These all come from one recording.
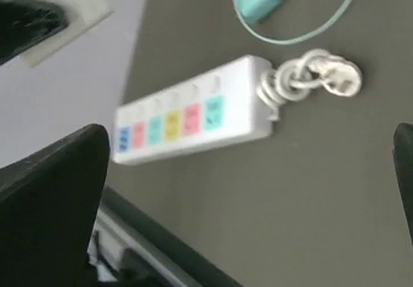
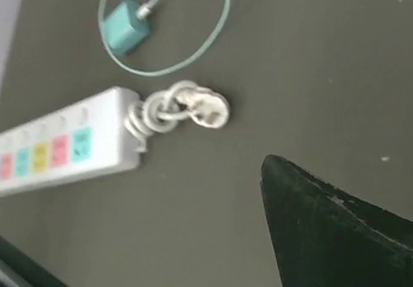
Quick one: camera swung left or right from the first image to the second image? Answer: right
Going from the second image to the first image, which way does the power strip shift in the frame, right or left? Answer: right
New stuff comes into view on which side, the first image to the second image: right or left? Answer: right
